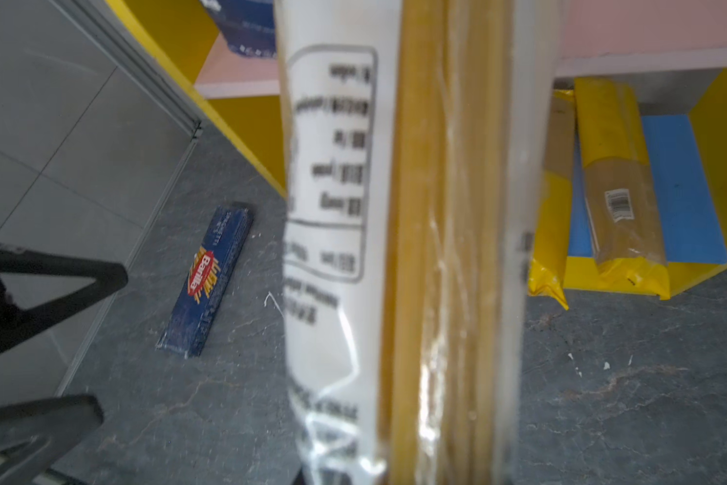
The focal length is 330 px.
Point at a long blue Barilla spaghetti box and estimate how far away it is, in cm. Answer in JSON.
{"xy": [182, 339], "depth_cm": 57.1}
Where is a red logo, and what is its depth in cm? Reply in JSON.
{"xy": [202, 276], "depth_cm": 61.4}
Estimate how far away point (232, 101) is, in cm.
28.3
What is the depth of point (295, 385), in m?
0.06
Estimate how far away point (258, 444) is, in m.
0.51
